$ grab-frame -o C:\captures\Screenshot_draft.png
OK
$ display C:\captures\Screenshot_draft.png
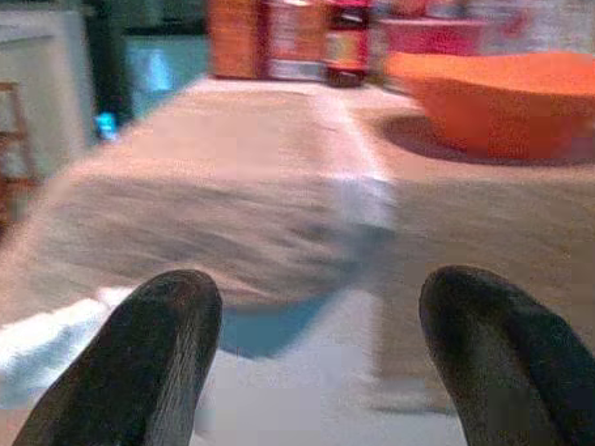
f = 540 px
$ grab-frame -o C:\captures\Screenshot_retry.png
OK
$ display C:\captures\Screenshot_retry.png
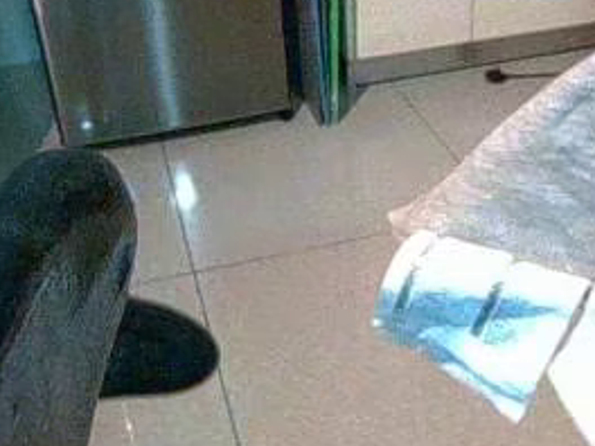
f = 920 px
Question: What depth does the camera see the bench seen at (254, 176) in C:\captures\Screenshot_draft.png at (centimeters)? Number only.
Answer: 33.3

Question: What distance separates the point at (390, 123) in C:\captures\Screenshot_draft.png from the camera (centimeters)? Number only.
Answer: 48.2

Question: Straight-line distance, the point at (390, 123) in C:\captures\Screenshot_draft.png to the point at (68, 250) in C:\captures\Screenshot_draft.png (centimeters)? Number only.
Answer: 29.1

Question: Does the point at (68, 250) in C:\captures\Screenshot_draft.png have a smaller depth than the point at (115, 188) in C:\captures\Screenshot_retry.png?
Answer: No.

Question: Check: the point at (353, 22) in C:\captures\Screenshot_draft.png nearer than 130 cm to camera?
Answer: Yes.

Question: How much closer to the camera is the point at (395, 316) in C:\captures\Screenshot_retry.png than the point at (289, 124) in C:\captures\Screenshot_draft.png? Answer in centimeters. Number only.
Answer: 10.1

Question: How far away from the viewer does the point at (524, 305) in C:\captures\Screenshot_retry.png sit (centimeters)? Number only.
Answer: 34.9

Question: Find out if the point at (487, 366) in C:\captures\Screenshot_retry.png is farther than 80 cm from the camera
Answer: No.

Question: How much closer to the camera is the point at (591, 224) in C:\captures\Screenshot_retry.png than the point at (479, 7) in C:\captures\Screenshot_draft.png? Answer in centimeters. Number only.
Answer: 34.0

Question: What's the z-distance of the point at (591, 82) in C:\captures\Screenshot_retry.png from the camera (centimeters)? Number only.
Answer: 30.6

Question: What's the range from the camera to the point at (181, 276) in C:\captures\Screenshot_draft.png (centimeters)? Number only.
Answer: 9.3

